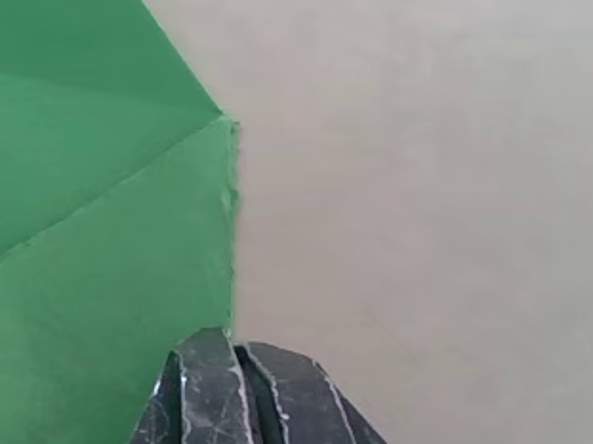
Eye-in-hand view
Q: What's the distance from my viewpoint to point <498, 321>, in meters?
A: 0.124 meters or so.
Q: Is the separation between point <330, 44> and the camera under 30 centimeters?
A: Yes
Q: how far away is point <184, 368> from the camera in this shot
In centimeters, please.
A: It's roughly 8.0 centimeters from the lens.
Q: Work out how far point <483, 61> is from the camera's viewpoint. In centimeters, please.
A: Close to 16.6 centimeters.
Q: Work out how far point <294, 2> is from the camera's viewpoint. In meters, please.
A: 0.165 meters, roughly.
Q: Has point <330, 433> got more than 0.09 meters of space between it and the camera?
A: No
